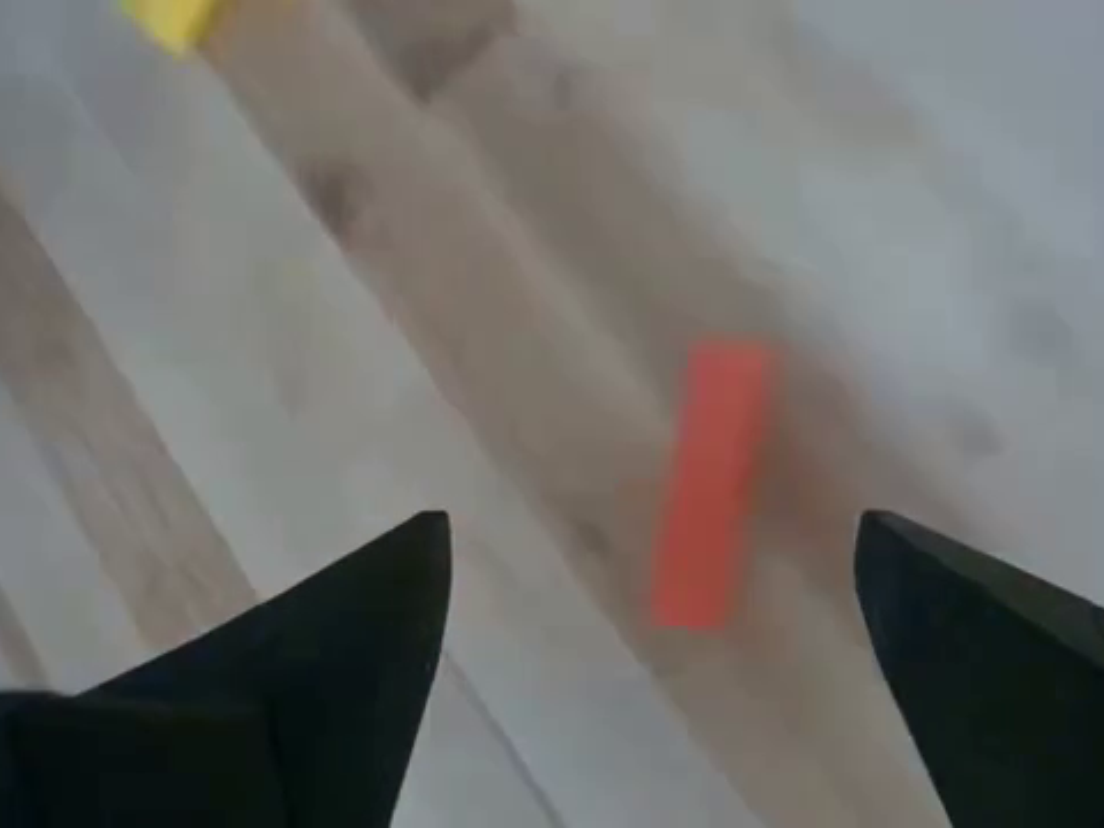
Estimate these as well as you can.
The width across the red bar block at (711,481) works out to 0.7 inches.
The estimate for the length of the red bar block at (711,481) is 2.4 inches.
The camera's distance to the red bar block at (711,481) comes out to 6.1 inches.
